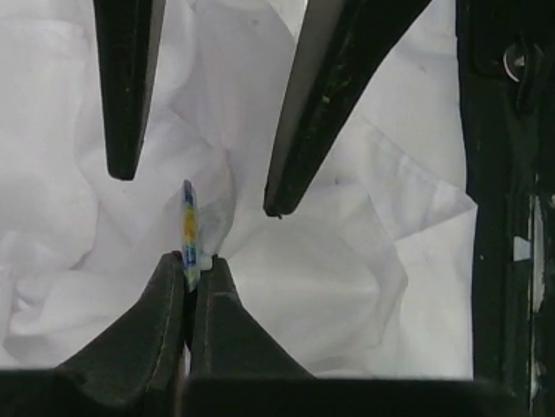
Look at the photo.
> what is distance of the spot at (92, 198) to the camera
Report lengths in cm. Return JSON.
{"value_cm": 32.7}
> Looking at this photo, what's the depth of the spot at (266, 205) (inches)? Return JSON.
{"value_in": 4.8}
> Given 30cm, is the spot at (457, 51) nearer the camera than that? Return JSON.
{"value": false}
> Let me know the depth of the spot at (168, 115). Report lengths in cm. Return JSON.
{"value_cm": 29.4}
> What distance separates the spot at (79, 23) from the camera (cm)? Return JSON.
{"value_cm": 34.0}
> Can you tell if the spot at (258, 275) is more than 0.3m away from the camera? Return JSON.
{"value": false}
